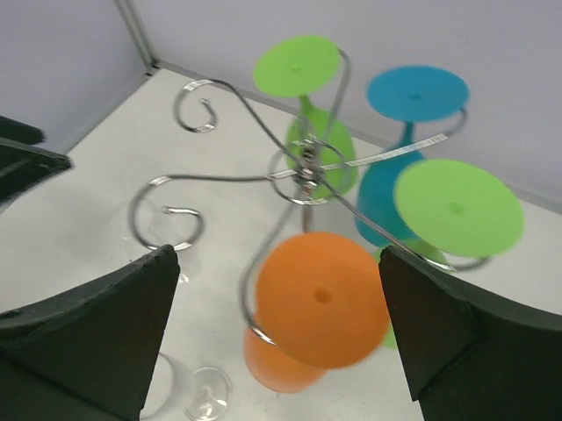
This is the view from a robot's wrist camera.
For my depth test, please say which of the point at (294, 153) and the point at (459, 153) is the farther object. point at (459, 153)
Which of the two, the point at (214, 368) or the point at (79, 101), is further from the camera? point at (79, 101)
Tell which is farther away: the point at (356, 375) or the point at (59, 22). point at (59, 22)
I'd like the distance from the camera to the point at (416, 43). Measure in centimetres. 50.8
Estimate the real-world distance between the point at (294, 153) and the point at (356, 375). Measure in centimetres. 35.1
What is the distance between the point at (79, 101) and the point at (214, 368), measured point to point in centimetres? 67.0
